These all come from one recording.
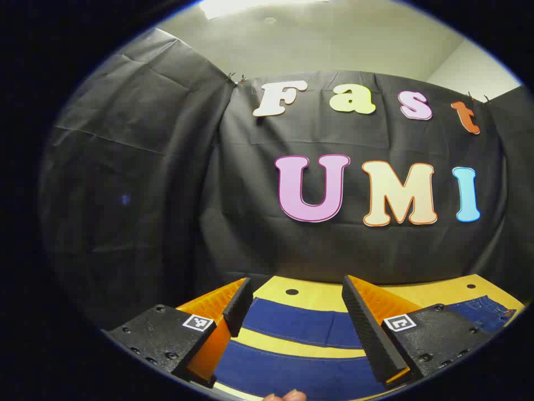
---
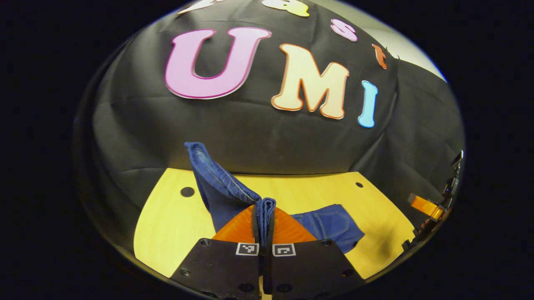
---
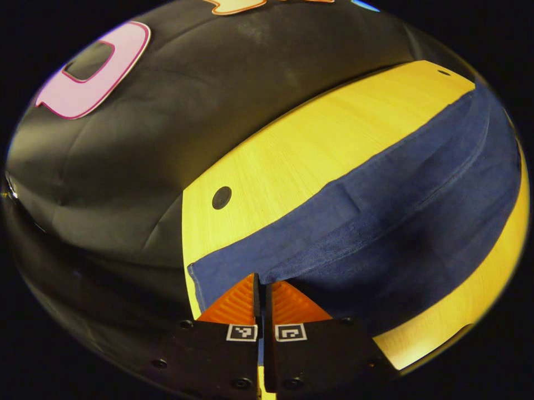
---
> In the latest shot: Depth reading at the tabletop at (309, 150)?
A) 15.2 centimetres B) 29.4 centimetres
B
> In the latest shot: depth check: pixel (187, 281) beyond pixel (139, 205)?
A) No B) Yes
A
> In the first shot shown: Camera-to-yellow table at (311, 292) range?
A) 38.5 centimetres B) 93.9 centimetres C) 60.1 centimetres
C
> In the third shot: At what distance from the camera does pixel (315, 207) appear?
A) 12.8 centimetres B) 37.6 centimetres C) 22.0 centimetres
C
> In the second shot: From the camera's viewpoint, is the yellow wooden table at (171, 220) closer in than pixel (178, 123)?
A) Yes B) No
A
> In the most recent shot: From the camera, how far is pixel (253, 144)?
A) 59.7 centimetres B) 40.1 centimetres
B
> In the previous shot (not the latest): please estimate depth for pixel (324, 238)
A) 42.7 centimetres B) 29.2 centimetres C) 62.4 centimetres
B
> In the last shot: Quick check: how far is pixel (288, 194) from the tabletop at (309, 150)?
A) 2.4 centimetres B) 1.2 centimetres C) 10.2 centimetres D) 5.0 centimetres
C
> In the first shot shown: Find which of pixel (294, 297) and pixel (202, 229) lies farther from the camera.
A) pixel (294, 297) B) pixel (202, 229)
B
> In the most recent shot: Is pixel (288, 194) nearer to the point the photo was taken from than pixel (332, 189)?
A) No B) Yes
A
